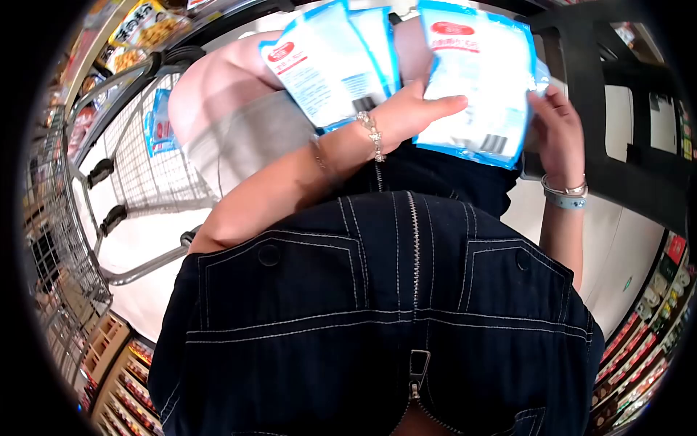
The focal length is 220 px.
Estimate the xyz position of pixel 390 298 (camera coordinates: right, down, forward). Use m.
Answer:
(0.016, 0.048, 0.125)

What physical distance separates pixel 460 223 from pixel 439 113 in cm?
11.7

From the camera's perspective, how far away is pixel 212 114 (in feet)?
0.701

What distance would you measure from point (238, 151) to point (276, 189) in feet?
0.377

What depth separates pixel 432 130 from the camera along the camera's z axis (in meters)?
0.225

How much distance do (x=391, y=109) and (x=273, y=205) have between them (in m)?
0.143

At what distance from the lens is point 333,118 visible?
1.005 ft

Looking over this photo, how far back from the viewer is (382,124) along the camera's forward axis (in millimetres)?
192

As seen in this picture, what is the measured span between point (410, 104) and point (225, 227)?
0.708 ft

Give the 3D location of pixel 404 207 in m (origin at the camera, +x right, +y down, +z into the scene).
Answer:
(0.026, -0.006, 0.140)

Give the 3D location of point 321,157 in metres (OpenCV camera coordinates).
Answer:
(-0.038, -0.054, 0.197)

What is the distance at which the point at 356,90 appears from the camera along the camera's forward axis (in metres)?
0.261

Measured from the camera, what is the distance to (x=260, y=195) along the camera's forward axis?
19.2cm

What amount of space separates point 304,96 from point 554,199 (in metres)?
0.340

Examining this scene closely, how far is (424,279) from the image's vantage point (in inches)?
4.83

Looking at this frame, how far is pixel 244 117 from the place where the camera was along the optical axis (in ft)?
0.763

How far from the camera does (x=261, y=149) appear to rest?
265 mm
